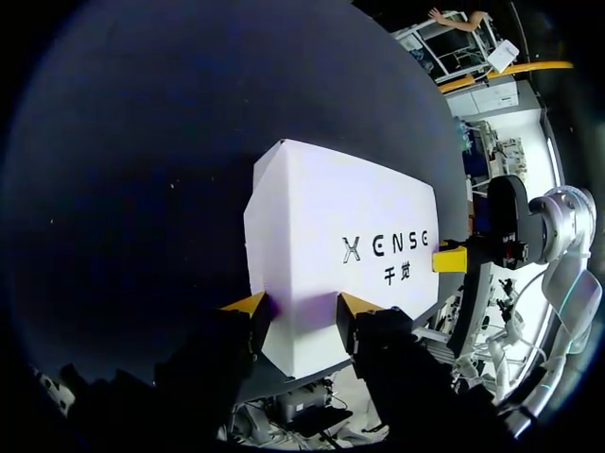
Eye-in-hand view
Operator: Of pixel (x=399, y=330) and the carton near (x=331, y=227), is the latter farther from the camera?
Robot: Yes
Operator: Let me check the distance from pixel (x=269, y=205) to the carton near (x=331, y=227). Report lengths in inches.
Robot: 1.5 in
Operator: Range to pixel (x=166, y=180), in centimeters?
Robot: 10.1 cm
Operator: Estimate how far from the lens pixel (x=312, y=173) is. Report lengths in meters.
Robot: 0.114 m
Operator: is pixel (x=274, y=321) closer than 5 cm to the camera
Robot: No
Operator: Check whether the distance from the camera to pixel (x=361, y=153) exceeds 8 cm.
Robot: Yes
